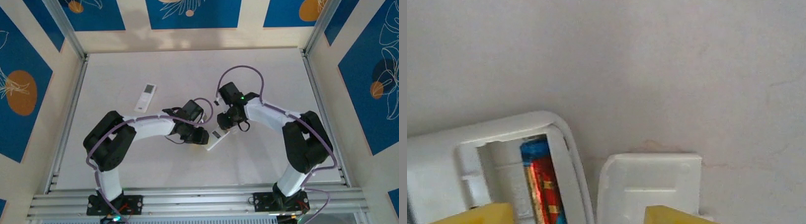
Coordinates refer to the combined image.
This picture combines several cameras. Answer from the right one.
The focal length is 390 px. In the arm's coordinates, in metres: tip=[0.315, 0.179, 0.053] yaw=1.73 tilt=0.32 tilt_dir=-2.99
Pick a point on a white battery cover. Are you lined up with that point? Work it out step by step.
White battery cover: at (629, 207)
Going straight down, the gripper lands at: (578, 175)
Error right in the picture ≈ 0.018 m
Error up in the picture ≈ -0.015 m
Picture right, in the arm's axes = (cos(yaw), sin(yaw)) = (cos(1.73), sin(1.73)) = (-0.159, 0.987)
Picture up, in the arm's axes = (-sin(yaw), cos(yaw)) = (-0.987, -0.159)
Move = error right · picture right + error up · picture up = 0.018 · (-0.159, 0.987) + (-0.015) · (-0.987, -0.159) = (0.012, 0.020) m
New position = tip + move = (0.315, 0.179) + (0.012, 0.020) = (0.327, 0.199) m
Length of the move = √(0.012² + 0.020²) = 0.023 m
Lined up (within 0.02 m)? 0.023 ≥ 0.02, so no
